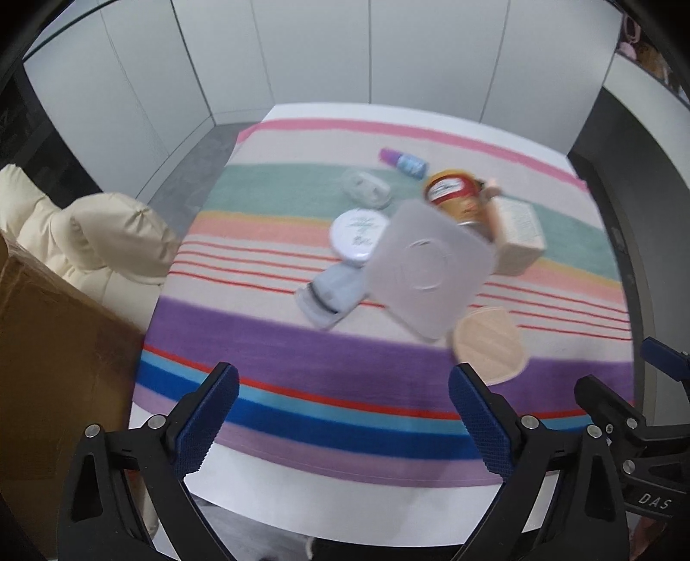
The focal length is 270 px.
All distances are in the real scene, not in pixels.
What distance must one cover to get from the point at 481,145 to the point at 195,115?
1.406 meters

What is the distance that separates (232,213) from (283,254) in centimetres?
8.6

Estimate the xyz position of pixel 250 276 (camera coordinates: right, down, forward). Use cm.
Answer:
(-8.3, -1.4, 22.8)

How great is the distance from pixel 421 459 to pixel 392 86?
1151 millimetres

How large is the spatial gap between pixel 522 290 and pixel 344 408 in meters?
0.193

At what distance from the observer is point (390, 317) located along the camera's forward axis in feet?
0.681

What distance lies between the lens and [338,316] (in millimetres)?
202

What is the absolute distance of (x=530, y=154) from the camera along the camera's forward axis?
0.299 metres

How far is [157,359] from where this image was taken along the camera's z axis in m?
0.197

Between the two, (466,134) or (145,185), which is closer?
(466,134)

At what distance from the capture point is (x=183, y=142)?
3.348ft

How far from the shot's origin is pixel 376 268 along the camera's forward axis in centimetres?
19.1

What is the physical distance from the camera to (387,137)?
0.307 m

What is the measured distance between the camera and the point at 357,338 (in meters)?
0.202

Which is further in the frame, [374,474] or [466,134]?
[466,134]

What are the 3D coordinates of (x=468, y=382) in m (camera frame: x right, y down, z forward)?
(0.049, 0.035, 0.092)

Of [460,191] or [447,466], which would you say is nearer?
[447,466]
